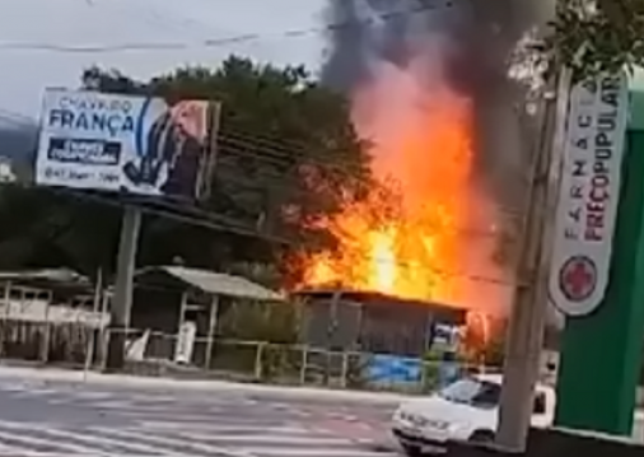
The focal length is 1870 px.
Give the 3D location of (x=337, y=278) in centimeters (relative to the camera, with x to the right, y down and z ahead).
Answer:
(47, 146, 5494)

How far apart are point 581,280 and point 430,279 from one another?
3600 cm

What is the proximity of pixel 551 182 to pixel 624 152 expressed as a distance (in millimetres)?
694

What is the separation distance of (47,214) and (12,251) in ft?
5.03

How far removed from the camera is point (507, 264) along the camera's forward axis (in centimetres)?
3610

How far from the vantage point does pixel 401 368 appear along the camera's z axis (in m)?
47.3

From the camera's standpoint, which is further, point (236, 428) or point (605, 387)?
point (236, 428)

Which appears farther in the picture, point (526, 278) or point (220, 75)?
point (220, 75)

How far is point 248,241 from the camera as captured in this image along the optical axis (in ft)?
190

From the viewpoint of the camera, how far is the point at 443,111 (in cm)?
4033

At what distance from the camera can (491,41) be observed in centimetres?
2410

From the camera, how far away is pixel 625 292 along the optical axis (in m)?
15.7

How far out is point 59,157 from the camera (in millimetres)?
49398

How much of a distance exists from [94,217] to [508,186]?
21.2m

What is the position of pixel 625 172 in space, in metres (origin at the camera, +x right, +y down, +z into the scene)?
(2.59, -0.48, 15.93)

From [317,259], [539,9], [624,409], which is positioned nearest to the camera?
[539,9]

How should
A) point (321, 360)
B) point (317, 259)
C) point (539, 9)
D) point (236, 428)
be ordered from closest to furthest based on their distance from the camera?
point (539, 9)
point (236, 428)
point (321, 360)
point (317, 259)

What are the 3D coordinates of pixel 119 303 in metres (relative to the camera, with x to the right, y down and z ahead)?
(-4.67, 1.73, 43.05)

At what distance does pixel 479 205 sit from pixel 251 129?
17638 mm

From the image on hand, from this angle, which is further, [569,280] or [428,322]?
[428,322]

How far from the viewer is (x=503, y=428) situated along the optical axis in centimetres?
1499

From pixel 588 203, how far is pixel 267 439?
31.1 feet

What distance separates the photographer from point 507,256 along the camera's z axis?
35.9m
